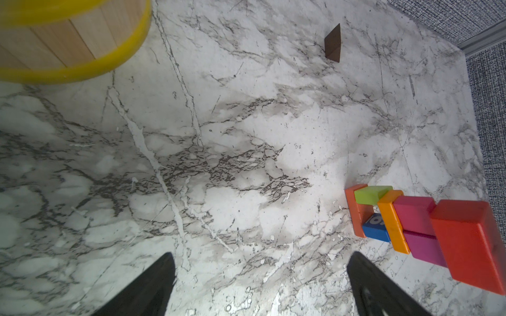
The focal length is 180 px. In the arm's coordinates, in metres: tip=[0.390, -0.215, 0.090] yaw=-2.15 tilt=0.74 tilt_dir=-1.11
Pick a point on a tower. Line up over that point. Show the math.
Tower: at (410, 218)
Where the gripper would land: (221, 232)
Error right in the picture ≈ 0.170 m
Error up in the picture ≈ 0.011 m
Picture right, in the arm's axes = (cos(yaw), sin(yaw)) = (cos(-2.15), sin(-2.15)) = (-0.547, -0.837)
Picture up, in the arm's axes = (-sin(yaw), cos(yaw)) = (0.837, -0.547)
Move = error right * picture right + error up * picture up = 0.170 * (-0.547, -0.837) + 0.011 * (0.837, -0.547) = (-0.084, -0.148) m
Goal = tip + move = (0.390, -0.215) + (-0.084, -0.148) = (0.306, -0.363) m
Distance to move = sqrt((-0.084)^2 + (-0.148)^2) = 0.170 m
Lined up before moving (within 0.02 m)? 0.170 >= 0.02, so no
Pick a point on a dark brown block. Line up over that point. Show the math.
Dark brown block: at (332, 43)
Where the gripper would land: (221, 232)
Error right in the picture ≈ 0.142 m
Error up in the picture ≈ 0.225 m
Picture right, in the arm's axes = (cos(yaw), sin(yaw)) = (cos(-2.15), sin(-2.15)) = (-0.547, -0.837)
Picture up, in the arm's axes = (-sin(yaw), cos(yaw)) = (0.837, -0.547)
Move = error right * picture right + error up * picture up = 0.142 * (-0.547, -0.837) + 0.225 * (0.837, -0.547) = (0.111, -0.242) m
Goal = tip + move = (0.390, -0.215) + (0.111, -0.242) = (0.501, -0.457) m
Distance to move = sqrt(0.111^2 + (-0.242)^2) = 0.266 m
Lined up before moving (within 0.02 m)? 0.266 >= 0.02, so no
